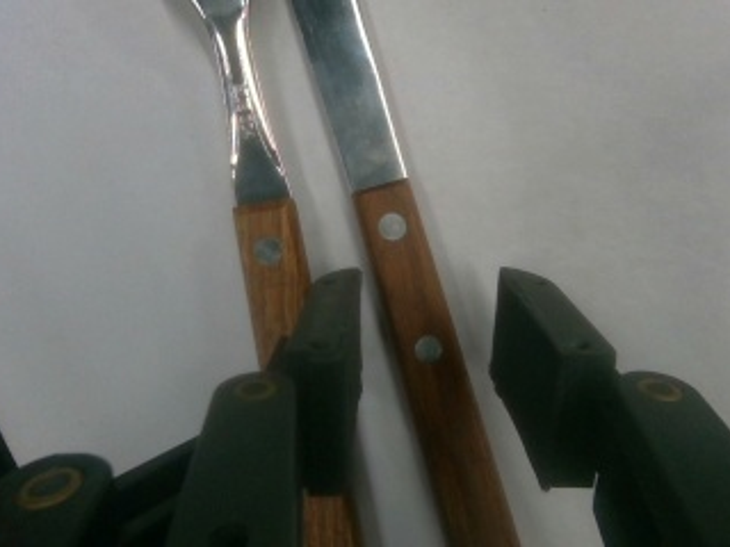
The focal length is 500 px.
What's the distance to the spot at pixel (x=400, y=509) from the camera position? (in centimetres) 11.9
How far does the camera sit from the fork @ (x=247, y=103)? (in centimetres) 11.0
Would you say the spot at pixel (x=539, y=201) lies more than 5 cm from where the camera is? Yes.
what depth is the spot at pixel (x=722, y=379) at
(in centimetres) 11.9
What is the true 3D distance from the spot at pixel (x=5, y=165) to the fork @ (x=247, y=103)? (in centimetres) 5.9
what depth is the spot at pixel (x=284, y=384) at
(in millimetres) 69
